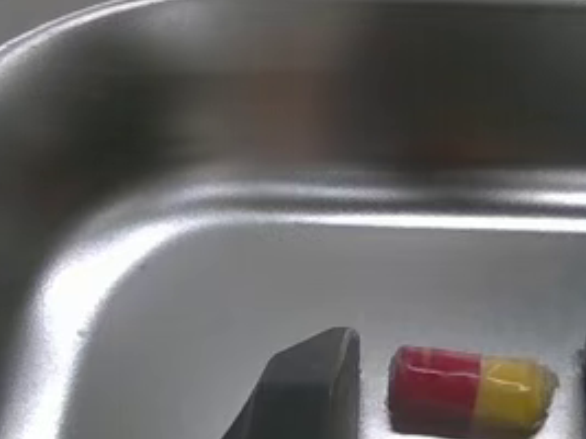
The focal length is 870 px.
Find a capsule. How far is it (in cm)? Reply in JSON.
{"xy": [446, 394], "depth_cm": 9.9}
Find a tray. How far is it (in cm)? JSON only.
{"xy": [16, 277], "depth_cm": 10.7}
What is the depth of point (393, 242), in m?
0.114
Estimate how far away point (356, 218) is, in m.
0.116
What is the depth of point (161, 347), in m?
0.107
